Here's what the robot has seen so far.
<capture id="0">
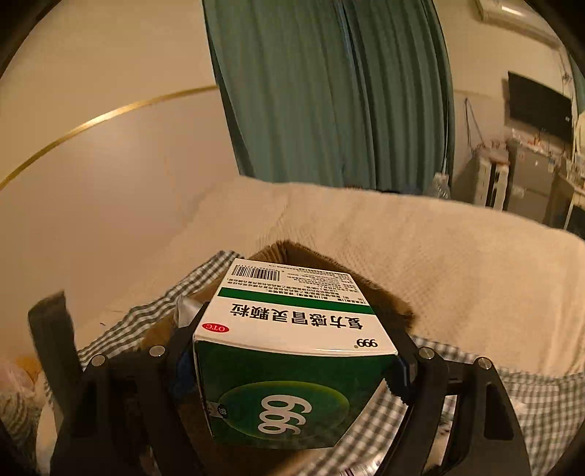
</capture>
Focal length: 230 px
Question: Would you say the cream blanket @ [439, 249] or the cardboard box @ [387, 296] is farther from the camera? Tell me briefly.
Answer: The cream blanket is deeper.

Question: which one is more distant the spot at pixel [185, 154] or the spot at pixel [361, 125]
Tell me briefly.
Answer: The spot at pixel [361, 125], it's more distant.

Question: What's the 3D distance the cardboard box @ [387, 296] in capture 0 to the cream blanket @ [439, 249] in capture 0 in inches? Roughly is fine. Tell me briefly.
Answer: Looks like 9 inches.

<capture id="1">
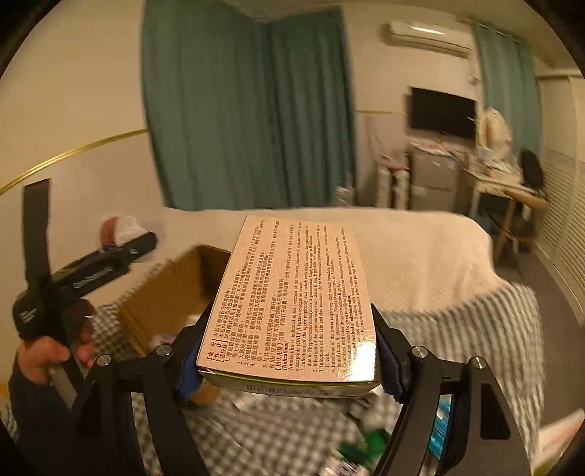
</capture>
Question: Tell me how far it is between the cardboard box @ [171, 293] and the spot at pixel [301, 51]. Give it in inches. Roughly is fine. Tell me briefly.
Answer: 96 inches or so.

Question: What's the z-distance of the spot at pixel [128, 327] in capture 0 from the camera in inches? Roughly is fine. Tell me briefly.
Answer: 12 inches or so.

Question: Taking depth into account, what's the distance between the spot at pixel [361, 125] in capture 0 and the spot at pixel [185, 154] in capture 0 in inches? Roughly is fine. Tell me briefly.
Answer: Roughly 68 inches in a straight line.

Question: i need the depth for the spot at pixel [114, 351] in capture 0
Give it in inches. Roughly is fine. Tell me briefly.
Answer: 10 inches or so.

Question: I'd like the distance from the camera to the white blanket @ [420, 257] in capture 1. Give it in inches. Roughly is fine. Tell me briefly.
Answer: I'd estimate 21 inches.

